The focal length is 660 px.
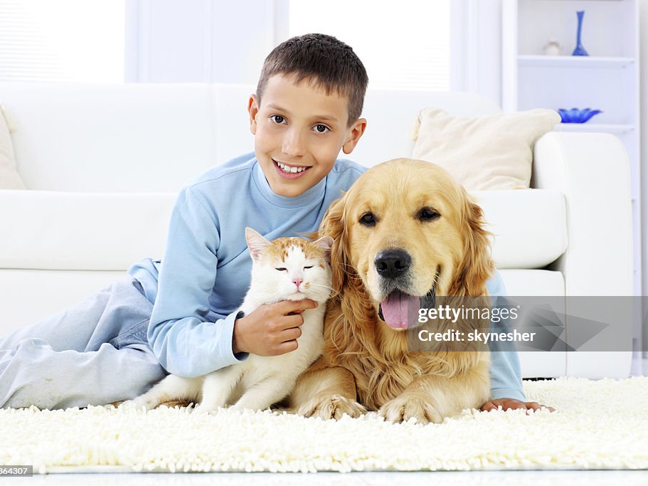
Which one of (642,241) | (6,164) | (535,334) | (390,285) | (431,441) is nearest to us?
(431,441)

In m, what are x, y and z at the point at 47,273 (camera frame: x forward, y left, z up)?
(2.06, 0.85, -0.09)

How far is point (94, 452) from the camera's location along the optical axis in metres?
0.85

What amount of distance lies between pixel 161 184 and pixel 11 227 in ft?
3.03

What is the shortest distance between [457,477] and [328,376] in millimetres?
480

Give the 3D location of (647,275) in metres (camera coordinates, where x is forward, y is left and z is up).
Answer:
(4.40, -2.17, -0.22)

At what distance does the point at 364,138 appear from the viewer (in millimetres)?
2997

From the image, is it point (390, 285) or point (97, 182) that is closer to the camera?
point (390, 285)

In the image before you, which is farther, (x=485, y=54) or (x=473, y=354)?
(x=485, y=54)

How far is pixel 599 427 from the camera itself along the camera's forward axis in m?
1.06

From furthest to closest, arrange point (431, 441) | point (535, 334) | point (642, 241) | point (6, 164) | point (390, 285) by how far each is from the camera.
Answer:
point (642, 241), point (6, 164), point (535, 334), point (390, 285), point (431, 441)

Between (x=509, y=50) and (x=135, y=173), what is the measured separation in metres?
2.96

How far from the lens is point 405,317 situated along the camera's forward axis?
3.96ft

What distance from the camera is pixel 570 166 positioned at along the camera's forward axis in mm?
2260

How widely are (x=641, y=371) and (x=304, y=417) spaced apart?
203cm

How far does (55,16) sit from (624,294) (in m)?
4.10

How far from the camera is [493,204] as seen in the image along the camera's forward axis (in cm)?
214

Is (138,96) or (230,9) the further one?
(230,9)

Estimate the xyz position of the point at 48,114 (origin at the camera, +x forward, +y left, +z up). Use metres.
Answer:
(2.93, 1.21, 0.57)

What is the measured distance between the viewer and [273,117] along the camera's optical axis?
1378 millimetres

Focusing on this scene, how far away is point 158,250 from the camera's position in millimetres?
2098

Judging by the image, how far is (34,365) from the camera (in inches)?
50.6

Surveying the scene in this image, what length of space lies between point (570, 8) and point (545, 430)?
14.8 ft
